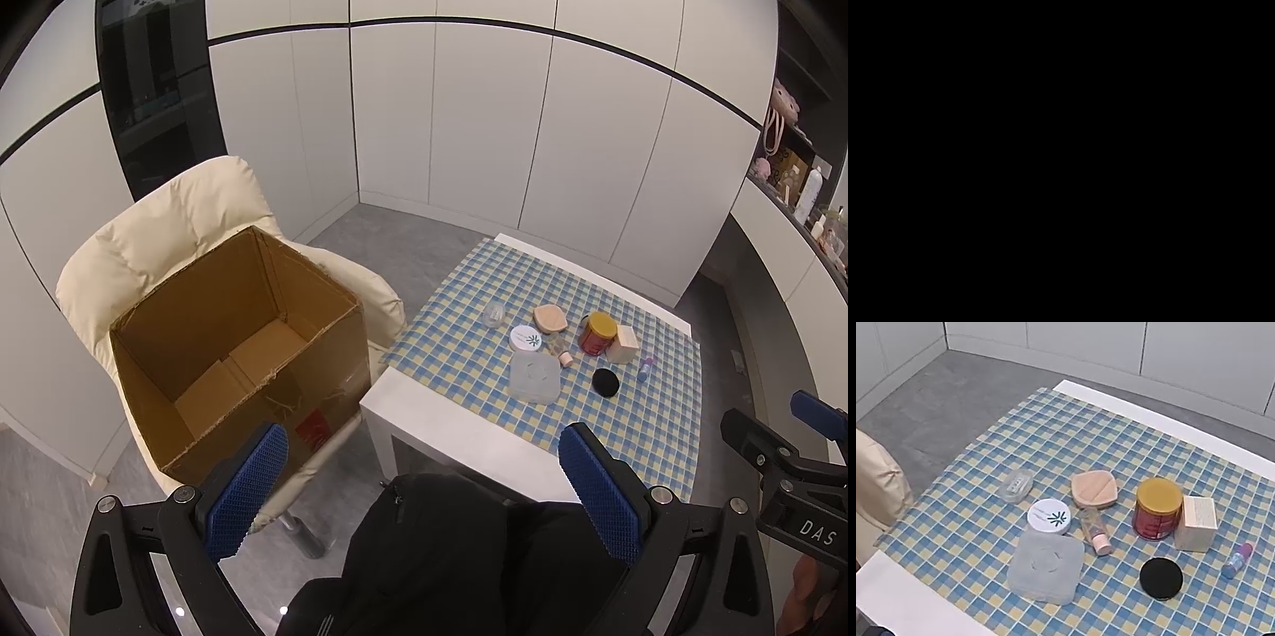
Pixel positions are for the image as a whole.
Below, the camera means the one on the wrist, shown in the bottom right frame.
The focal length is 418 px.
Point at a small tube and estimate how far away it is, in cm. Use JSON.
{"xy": [1095, 537], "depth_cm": 51.1}
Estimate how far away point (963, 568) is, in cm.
49.9
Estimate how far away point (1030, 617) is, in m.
0.461
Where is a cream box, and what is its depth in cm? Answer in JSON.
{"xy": [1196, 524], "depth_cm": 48.6}
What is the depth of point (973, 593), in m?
0.479
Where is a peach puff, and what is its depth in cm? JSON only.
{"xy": [1095, 489], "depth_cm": 56.3}
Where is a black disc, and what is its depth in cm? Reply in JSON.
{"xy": [1161, 577], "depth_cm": 48.8}
